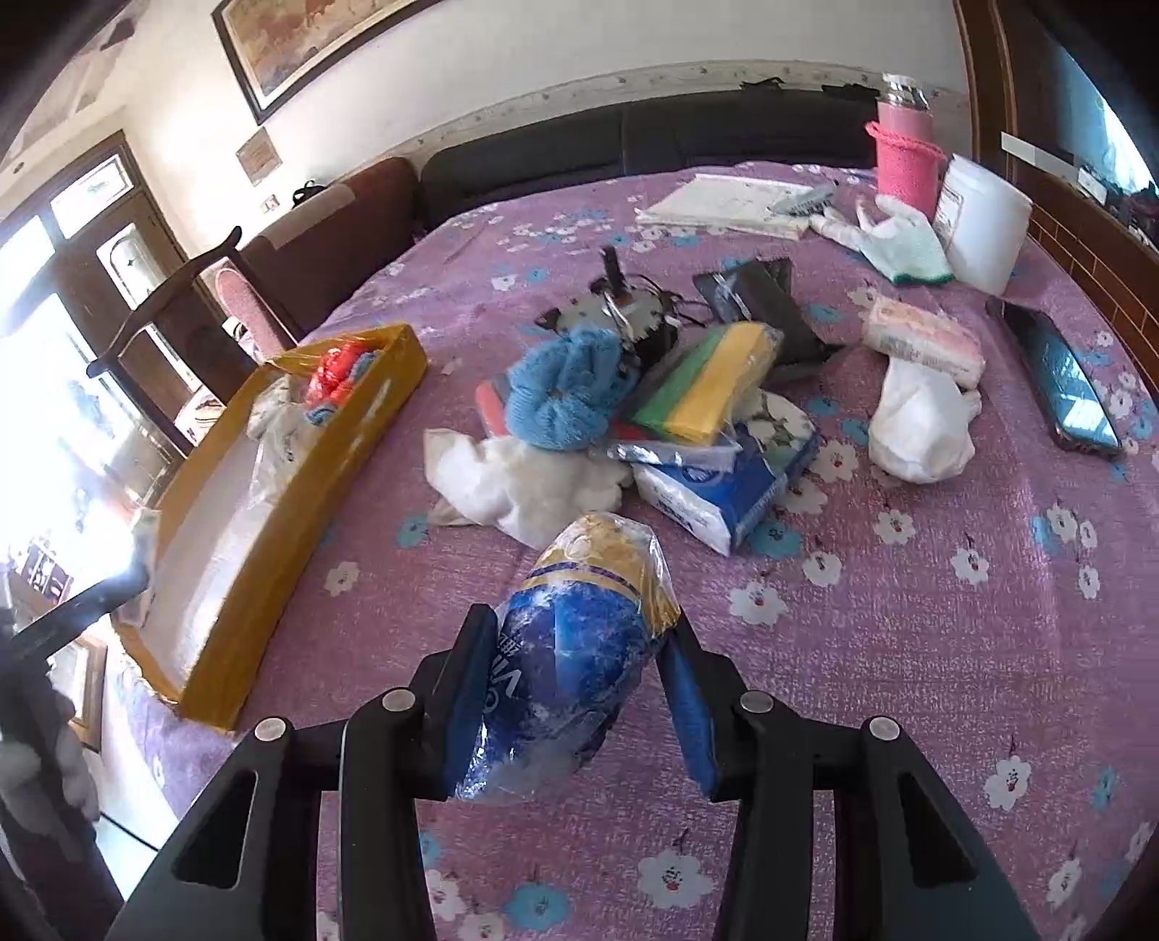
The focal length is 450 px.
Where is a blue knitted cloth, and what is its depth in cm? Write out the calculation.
Pixel: (566, 391)
Endpoints: (531, 445), (599, 328)
Apparent size = sqrt((599 - 531)**2 + (445 - 328)**2) = 135 px
Actual size ~ 5.7 cm
Depth = focal length * actual size / apparent size = 450 * 5.7 / 135 = 19.0 cm
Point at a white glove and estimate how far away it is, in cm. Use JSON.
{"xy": [899, 239], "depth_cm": 24.4}
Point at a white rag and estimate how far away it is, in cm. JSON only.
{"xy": [522, 478], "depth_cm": 18.8}
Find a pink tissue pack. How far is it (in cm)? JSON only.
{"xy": [924, 344], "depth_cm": 18.1}
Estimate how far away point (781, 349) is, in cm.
19.5
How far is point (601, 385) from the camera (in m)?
0.172
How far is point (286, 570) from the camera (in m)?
0.224
